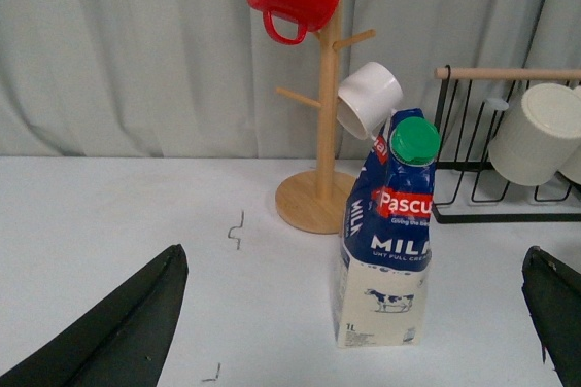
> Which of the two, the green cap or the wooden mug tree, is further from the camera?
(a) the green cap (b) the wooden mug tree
b
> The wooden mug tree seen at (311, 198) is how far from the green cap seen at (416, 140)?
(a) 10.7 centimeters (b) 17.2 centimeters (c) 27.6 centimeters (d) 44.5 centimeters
c
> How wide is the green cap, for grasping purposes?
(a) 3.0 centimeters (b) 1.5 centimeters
a
